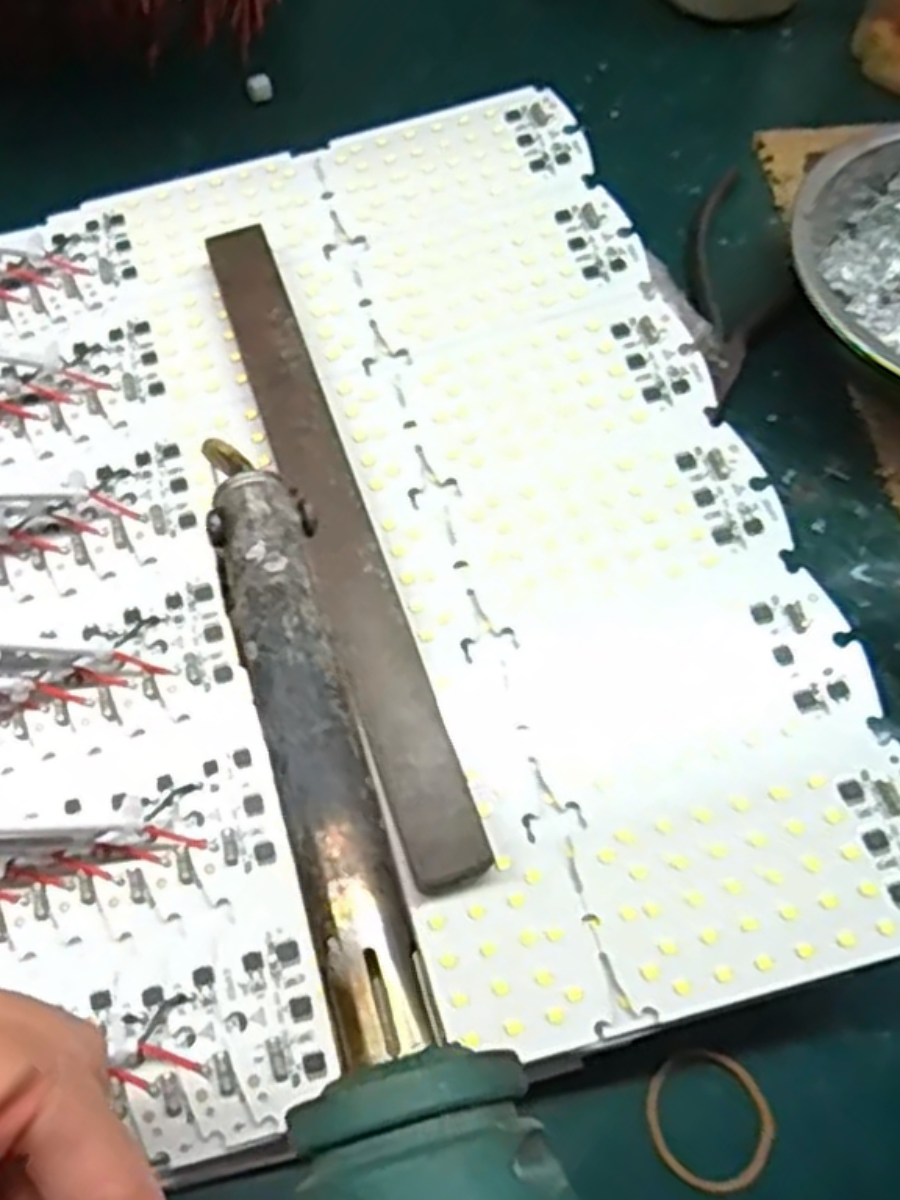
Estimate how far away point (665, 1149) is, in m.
0.25
